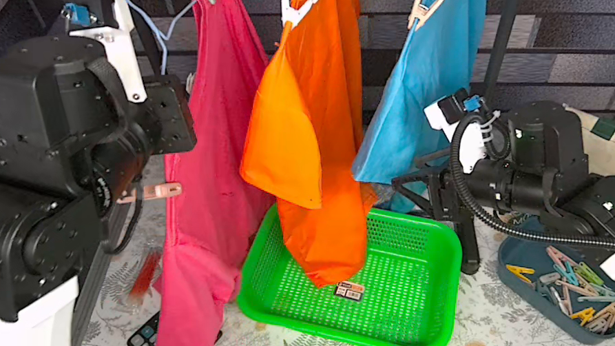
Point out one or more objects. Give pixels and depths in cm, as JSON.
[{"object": "beige clothespin", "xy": [422, 11], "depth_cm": 60.3}]
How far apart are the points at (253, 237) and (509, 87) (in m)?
0.699
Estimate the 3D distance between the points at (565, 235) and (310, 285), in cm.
57.8
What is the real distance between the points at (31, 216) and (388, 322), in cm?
71.9
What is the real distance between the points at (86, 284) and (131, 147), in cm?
77.6
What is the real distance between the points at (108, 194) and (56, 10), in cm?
75.3
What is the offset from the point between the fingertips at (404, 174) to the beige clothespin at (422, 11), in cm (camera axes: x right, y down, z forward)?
1.5, -19.6, -6.7
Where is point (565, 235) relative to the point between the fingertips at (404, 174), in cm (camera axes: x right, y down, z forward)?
14.3, 6.1, -17.5
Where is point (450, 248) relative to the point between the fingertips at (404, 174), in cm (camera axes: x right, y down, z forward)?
10.9, 13.8, 25.4
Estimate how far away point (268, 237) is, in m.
0.945
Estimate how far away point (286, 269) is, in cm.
98.7
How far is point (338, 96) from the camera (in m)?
0.823
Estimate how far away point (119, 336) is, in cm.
91.0
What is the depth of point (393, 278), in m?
0.971
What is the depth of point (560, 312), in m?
0.897
